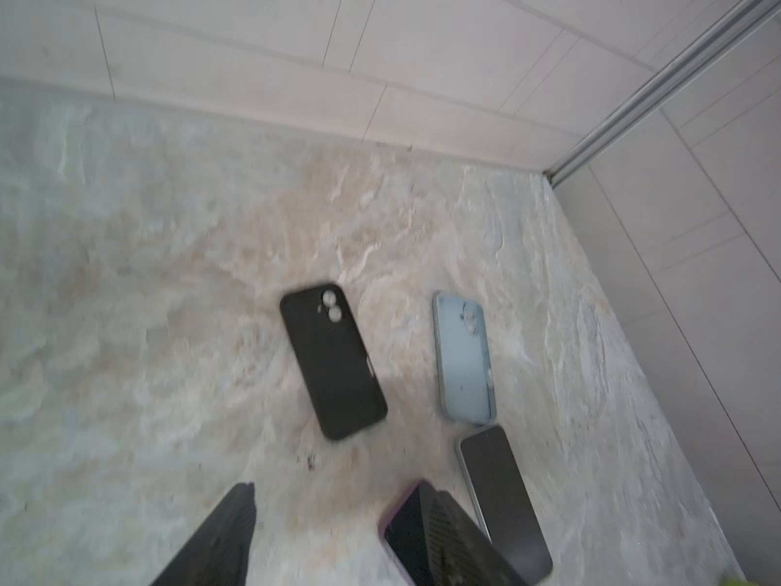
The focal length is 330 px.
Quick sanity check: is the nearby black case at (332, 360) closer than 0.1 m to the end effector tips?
No
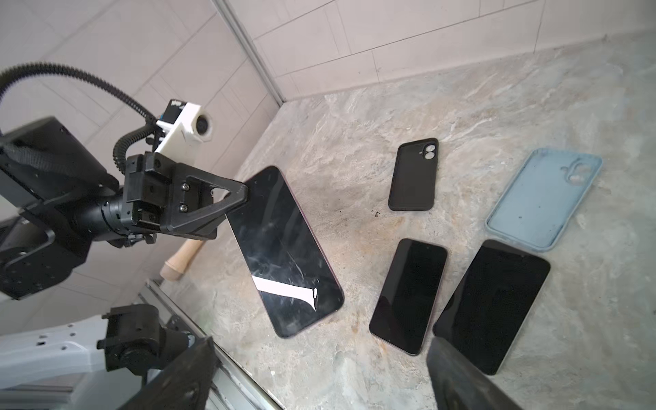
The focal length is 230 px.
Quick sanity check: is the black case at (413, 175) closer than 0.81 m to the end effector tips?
Yes
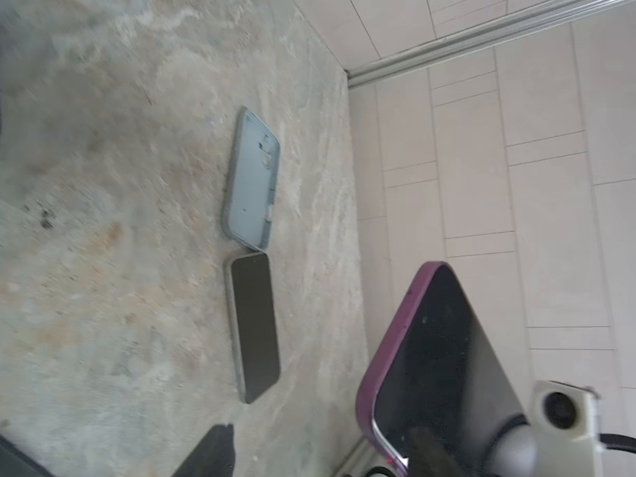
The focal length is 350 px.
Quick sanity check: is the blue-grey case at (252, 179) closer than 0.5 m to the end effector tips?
Yes
